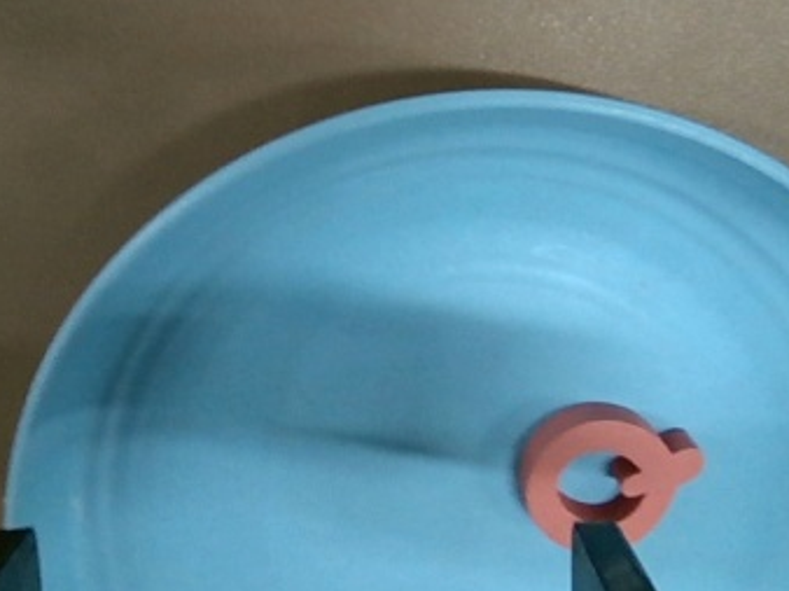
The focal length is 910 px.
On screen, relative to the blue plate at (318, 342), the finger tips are lower.
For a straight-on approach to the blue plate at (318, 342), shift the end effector 0.001 meters to the right and 0.028 meters up.
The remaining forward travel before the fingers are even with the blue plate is 0.031 meters.
